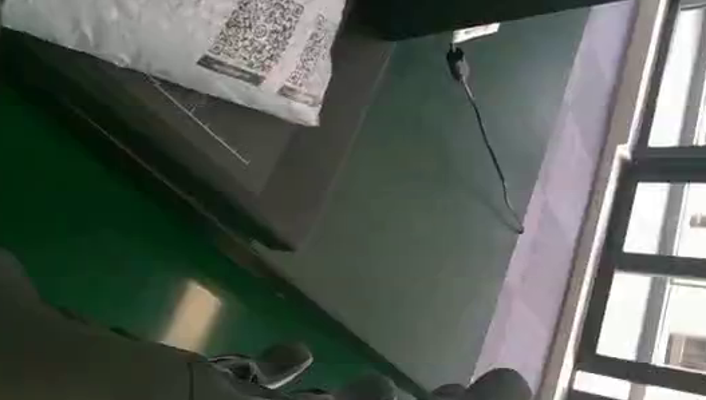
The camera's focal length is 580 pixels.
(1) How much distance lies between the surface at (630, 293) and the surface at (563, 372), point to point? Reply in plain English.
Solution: I'd say 0.43 m.
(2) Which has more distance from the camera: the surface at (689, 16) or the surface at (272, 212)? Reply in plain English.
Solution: Looks like the surface at (689, 16).
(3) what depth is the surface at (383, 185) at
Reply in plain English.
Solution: Roughly 0.38 m from the viewpoint.
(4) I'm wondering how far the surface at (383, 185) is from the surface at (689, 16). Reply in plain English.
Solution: Roughly 2.73 m.
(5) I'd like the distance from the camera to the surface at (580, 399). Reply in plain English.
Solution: It's about 1.98 m away.
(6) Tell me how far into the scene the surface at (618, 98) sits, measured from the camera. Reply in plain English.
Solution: Looks like 2.14 m.
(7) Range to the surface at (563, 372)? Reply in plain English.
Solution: That's 1.85 m.
